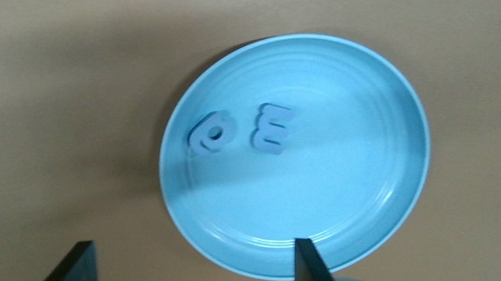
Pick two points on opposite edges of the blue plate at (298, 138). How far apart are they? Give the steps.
Real size ≈ 19.3 cm
Edges: (161, 182), (428, 129)
Size in the image = √((428 − 161)² + (182 − 129)²) = 272 px
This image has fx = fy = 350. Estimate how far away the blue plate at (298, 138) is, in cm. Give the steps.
Distance from the camera = focal length × real size ÷ size in the image = 350 × 19.3 ÷ 272 = 24.8 cm
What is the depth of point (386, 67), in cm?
23.0
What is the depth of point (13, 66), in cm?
24.5
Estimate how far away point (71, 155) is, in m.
0.267
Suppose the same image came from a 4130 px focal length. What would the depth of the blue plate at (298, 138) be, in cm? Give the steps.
Distance from the camera = focal length × real size ÷ size in the image = 4130 × 19.3 ÷ 272 = 293.0 cm
